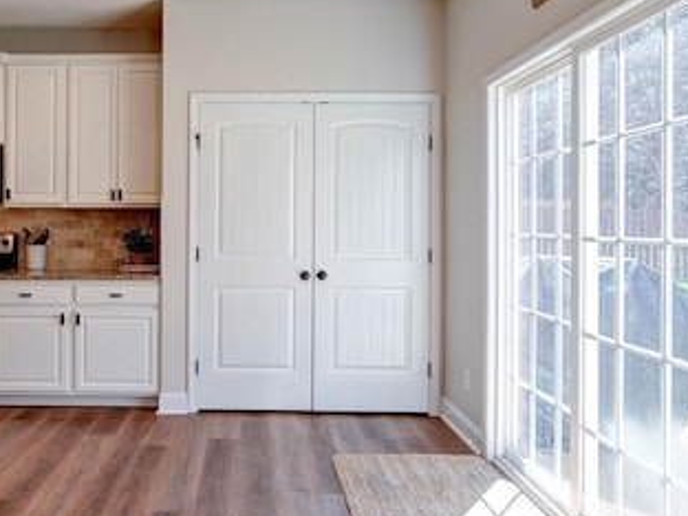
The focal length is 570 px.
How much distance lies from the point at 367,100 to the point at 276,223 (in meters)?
0.96

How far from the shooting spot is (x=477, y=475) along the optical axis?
115 inches

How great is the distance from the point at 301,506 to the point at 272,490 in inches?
7.0

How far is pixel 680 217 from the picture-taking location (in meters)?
1.87

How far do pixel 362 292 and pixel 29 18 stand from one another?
9.74ft

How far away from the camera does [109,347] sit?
11.4ft

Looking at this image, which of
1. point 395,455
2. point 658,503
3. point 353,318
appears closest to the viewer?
point 658,503

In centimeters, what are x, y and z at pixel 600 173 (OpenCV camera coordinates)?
(89, -32, 226)

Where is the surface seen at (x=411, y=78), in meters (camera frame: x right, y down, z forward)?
(0.38, -1.13, 3.62)

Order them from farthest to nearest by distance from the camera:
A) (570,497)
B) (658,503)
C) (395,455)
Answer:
(395,455), (570,497), (658,503)

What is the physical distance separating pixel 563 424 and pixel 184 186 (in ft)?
7.74

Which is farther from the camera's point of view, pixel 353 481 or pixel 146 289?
pixel 146 289

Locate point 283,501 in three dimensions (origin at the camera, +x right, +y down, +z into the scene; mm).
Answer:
(-288, 1039, 2493)

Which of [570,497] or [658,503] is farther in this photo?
[570,497]

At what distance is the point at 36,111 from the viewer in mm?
3584

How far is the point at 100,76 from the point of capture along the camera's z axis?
3.62 metres

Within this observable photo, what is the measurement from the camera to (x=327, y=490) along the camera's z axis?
2639 mm

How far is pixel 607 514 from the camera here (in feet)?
7.41

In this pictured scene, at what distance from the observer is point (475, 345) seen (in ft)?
10.9

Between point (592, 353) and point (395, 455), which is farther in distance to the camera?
point (395, 455)

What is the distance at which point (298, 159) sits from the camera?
355 cm

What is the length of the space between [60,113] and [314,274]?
2.08m

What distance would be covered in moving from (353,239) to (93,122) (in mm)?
1953
